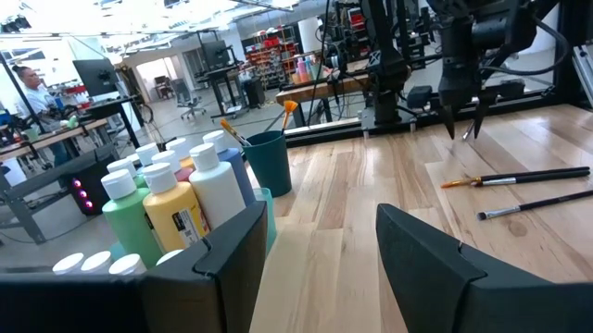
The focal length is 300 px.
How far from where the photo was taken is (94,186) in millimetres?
3041

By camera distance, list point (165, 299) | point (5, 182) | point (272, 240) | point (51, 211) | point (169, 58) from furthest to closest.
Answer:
point (169, 58) > point (51, 211) > point (5, 182) > point (272, 240) > point (165, 299)

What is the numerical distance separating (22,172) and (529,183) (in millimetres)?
3599

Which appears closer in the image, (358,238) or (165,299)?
(165,299)

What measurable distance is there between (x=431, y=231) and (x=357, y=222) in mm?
299

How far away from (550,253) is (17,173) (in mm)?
3613

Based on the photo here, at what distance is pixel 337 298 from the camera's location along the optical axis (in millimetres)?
278

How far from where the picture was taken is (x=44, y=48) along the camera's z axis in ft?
11.171

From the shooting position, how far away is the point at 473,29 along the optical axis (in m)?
0.442

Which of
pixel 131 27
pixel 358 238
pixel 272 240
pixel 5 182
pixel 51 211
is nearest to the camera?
pixel 358 238

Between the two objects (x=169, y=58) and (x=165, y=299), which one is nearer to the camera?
(x=165, y=299)

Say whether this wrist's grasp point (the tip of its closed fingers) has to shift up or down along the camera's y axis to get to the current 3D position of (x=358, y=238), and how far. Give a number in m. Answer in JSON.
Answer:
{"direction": "down", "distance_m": 0.061}

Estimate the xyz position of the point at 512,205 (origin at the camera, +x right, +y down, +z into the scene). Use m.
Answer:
(0.240, 0.041, 0.332)

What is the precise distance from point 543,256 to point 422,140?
307 millimetres

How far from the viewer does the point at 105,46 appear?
3.844m

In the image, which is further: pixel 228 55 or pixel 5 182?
pixel 228 55

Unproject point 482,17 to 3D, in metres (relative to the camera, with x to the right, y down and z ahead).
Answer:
(0.272, -0.225, 0.439)

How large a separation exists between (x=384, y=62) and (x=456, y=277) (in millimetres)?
622

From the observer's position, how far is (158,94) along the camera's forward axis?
13.968ft

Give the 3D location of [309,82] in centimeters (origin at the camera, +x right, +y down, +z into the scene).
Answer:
(4.8, -39.3, 136.5)

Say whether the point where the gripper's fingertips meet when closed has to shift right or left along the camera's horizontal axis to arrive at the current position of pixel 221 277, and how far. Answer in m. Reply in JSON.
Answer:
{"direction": "left", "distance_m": 0.025}

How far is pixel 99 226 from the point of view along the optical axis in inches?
99.09

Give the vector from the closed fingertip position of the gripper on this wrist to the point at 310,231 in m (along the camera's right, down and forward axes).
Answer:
(0.005, 0.060, 0.269)

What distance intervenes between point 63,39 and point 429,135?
4532 mm

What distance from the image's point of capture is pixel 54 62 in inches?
136.63

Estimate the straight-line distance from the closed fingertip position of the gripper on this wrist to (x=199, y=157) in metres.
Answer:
0.230

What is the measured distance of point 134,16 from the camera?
12.814 ft
